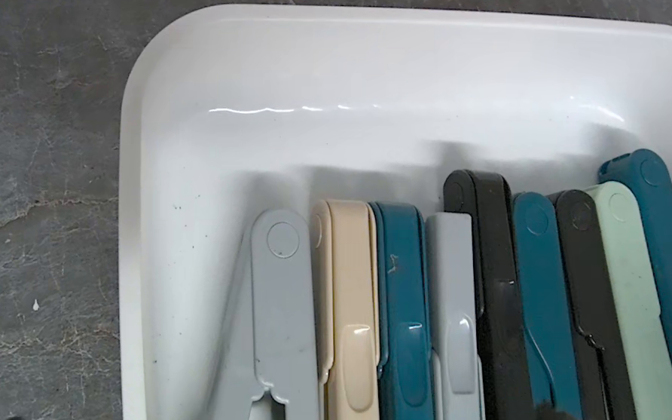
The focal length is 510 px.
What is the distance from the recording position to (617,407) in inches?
11.47

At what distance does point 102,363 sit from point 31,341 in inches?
1.32

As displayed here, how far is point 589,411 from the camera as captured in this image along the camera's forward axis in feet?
0.941

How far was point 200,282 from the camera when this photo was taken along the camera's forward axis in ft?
0.834

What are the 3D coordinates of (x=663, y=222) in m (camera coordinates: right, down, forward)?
(0.195, 0.005, 0.328)

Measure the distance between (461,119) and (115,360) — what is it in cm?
23.6

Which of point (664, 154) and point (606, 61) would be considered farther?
point (664, 154)

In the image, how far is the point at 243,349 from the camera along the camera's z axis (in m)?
0.230

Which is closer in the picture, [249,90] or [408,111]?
[249,90]

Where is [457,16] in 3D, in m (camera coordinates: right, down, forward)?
(0.059, -0.091, 0.253)

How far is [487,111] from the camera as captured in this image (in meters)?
0.332

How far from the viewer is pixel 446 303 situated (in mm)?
260

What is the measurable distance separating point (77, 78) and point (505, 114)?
0.851 feet

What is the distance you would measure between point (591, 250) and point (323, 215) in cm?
16.0

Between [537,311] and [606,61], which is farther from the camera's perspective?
[606,61]

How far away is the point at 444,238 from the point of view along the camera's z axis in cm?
26.4

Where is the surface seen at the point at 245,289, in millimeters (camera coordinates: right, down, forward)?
(-43, 34, 235)

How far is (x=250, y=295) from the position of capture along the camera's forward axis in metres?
0.235

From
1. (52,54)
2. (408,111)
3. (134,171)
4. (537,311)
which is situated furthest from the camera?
(408,111)

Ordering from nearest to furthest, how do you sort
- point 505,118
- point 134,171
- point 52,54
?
point 134,171 < point 52,54 < point 505,118

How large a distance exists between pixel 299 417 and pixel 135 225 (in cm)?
11.0

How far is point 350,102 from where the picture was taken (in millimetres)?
296

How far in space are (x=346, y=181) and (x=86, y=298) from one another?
148 millimetres
